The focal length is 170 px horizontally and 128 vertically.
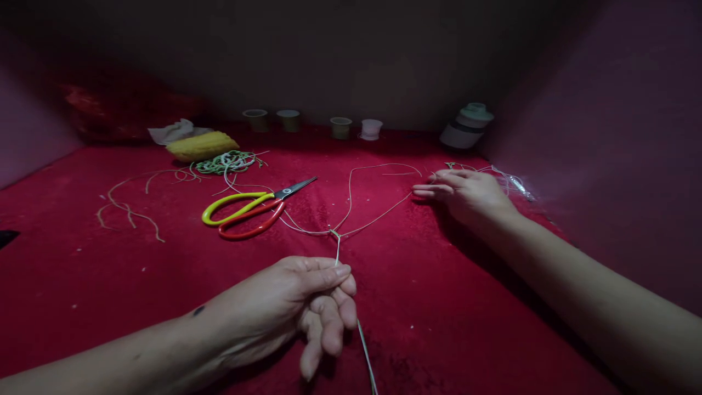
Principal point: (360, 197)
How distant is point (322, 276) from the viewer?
0.496 feet

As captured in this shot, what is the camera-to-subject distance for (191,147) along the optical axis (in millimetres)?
278

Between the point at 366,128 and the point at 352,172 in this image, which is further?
the point at 366,128

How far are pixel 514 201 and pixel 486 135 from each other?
211mm

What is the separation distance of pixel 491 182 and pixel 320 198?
0.224m

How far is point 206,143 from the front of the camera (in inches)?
11.32

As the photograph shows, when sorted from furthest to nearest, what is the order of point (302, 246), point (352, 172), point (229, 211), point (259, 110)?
point (259, 110) > point (352, 172) > point (229, 211) > point (302, 246)

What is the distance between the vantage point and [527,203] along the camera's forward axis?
29.6cm

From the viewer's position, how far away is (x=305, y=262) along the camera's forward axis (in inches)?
6.40

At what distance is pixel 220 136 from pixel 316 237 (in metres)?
0.283

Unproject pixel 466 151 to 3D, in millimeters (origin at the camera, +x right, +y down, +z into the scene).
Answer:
(249, -143, 407)

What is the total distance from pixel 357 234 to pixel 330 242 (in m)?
0.037

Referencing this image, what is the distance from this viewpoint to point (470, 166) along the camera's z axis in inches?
14.48

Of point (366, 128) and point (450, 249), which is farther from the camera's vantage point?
point (366, 128)

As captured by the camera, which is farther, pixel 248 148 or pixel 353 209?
pixel 248 148

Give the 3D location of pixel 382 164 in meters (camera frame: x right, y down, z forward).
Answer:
(0.043, -0.084, 0.340)

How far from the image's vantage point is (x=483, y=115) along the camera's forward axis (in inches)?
13.38

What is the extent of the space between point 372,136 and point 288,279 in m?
0.393

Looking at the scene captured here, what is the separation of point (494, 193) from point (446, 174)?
0.237ft

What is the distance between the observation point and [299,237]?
0.713ft

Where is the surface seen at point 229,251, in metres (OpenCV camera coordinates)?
(-0.148, 0.081, 0.197)

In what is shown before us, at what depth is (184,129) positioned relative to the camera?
0.338 meters

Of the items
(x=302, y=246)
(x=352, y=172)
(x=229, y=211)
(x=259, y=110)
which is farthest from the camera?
(x=259, y=110)
